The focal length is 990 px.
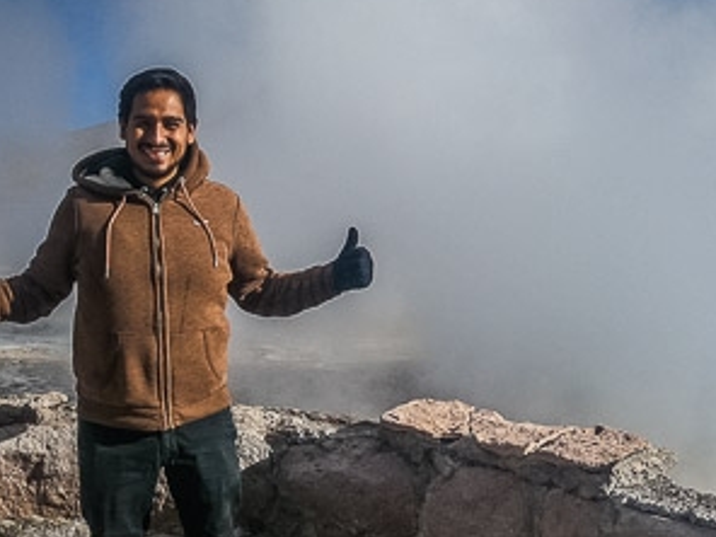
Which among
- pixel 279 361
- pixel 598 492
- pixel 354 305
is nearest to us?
pixel 598 492

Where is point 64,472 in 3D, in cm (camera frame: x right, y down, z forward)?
(-84, 59, 297)

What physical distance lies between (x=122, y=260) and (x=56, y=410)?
2.83ft

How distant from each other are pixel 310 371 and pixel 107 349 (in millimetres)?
8186

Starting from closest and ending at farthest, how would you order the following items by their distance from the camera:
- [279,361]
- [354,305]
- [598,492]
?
[598,492] → [279,361] → [354,305]

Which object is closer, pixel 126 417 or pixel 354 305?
pixel 126 417

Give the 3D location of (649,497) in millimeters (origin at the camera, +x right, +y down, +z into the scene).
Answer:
(655, 513, 2169)

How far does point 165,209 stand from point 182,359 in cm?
37

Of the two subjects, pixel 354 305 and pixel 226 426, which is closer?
pixel 226 426

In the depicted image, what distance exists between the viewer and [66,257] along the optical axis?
2.47 m

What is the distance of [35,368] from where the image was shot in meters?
10.4

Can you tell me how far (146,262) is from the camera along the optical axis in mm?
2425

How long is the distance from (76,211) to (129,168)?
0.17 metres

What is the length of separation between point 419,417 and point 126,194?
38.7 inches

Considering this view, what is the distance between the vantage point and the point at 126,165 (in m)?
2.53

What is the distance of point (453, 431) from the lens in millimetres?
2643

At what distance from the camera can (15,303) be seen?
8.16ft

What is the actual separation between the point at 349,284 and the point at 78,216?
2.19 ft

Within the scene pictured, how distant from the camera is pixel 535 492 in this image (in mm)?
2356

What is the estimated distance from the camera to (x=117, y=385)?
241cm

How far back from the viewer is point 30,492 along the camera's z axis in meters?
2.98

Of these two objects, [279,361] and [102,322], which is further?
[279,361]

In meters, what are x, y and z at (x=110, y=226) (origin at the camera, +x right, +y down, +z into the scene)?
(-0.58, -0.10, 2.43)
